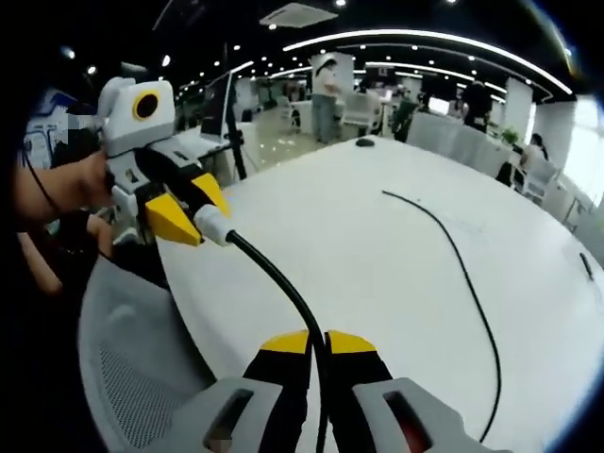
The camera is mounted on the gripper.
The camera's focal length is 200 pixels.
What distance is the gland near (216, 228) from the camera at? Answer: Roughly 113 millimetres
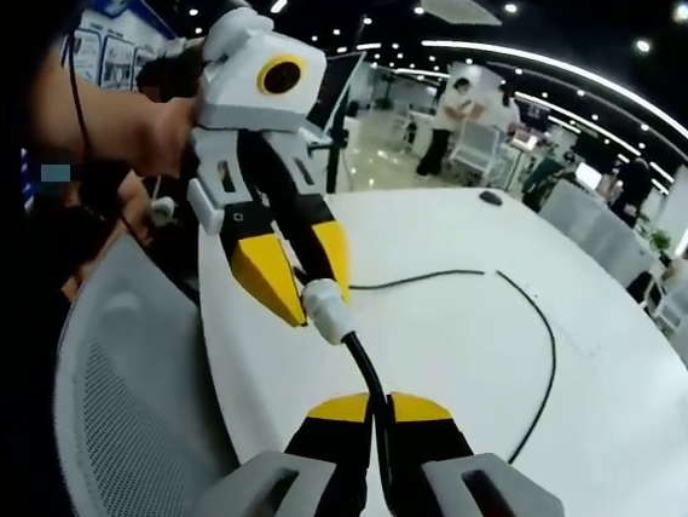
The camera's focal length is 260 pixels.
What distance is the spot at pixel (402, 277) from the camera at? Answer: Roughly 443 millimetres
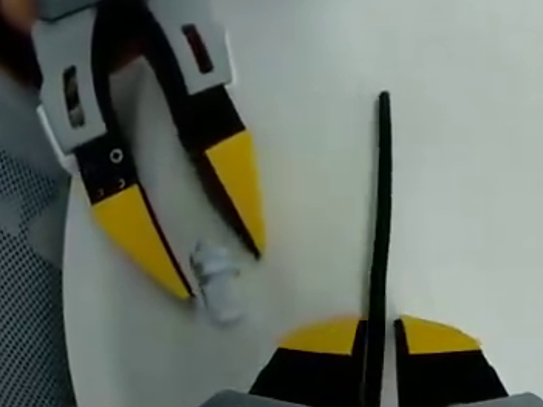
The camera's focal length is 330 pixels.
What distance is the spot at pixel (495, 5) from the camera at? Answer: Roughly 180 millimetres
